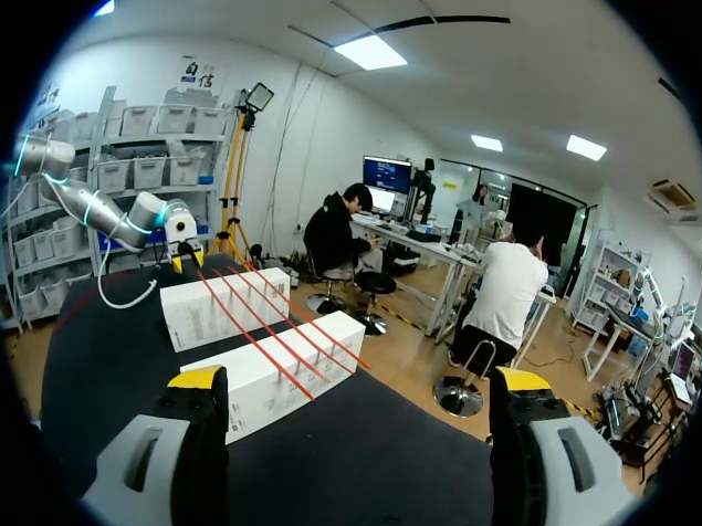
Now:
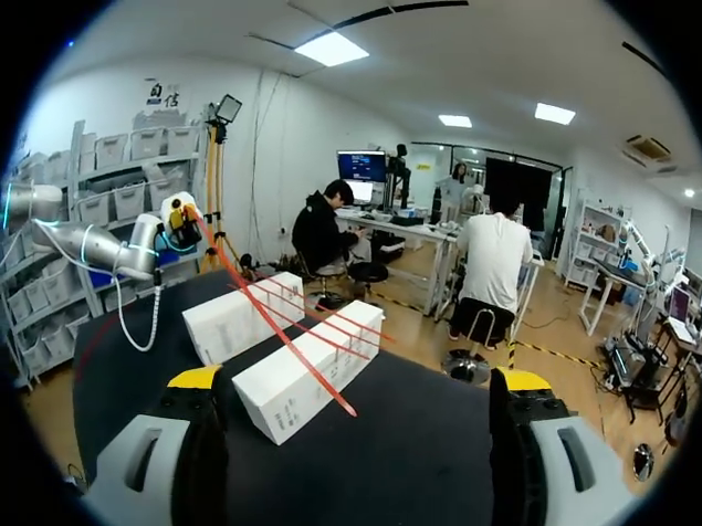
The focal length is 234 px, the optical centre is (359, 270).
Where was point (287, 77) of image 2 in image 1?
[325, 76]
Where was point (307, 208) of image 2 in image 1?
[324, 208]
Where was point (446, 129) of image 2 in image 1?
[476, 151]
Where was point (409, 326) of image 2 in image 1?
[408, 344]
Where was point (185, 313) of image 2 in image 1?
[162, 290]
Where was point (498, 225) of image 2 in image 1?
[516, 255]
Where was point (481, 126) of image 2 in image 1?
[512, 152]
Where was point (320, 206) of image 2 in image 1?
[336, 207]
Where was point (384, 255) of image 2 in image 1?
[396, 268]
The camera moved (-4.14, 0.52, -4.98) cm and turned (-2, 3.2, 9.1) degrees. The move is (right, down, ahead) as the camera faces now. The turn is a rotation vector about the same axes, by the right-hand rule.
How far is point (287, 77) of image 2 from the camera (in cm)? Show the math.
In image 1: (325, 76)
Lens distortion: too large to triangulate
Depth by eye ≈ 221.1 cm
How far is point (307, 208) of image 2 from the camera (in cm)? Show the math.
In image 1: (324, 208)
Lens distortion: small
Corrected for the turn = (324, 208) rotated by (2, -3.2, -9.1) degrees = (300, 206)
Parallax in x = 300 − 307 = -7 px, too small to triangulate
Depth by eye ≈ 166.3 cm
